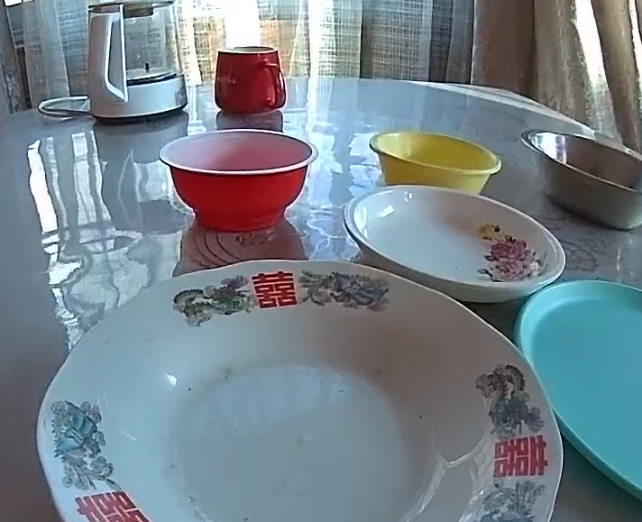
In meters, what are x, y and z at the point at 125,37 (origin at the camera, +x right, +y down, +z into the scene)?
(-0.238, -0.303, 0.650)

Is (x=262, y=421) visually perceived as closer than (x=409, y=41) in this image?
Yes

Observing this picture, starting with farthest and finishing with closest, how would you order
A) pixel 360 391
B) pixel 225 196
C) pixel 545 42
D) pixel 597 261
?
pixel 545 42 > pixel 597 261 > pixel 225 196 > pixel 360 391

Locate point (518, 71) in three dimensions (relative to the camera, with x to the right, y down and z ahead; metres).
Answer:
(0.481, -0.480, 1.242)

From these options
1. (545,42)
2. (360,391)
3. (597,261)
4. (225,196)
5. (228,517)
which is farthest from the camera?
(545,42)

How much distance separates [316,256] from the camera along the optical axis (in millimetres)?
375

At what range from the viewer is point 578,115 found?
1.157m

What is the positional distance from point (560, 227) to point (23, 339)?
434 mm

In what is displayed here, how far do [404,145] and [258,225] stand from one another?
0.649ft

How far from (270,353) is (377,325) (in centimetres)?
5.3

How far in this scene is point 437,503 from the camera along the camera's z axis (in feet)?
0.610

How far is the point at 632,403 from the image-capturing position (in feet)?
0.858

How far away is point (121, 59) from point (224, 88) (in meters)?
0.140

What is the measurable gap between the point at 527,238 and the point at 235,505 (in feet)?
0.976

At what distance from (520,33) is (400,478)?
1.265 metres

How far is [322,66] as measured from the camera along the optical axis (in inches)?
48.70

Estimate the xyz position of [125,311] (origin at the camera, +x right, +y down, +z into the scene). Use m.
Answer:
(-0.089, 0.021, 0.241)

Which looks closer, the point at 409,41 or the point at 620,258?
the point at 620,258

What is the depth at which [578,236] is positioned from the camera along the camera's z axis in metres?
0.456

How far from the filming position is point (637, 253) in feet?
1.469

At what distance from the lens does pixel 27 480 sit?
0.638 feet

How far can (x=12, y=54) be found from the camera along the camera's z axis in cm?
94.6

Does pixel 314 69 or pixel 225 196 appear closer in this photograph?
pixel 225 196
